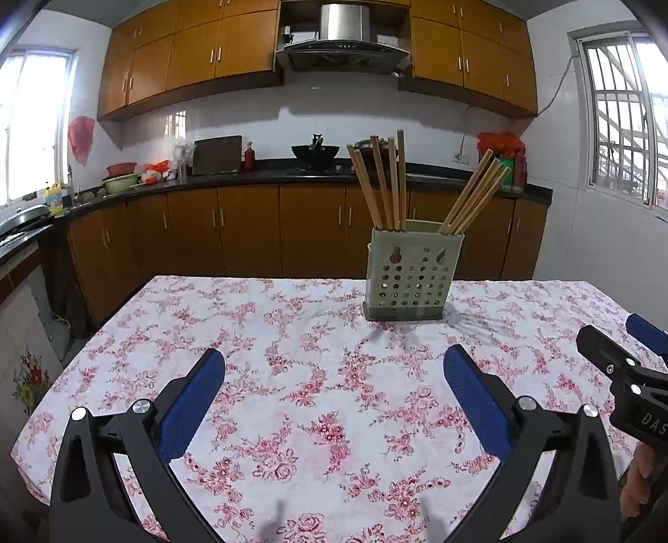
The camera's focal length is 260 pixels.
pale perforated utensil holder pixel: (411, 274)
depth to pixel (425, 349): 13.3 in
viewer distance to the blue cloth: can't see any blue cloth
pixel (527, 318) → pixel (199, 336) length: 22.3 in
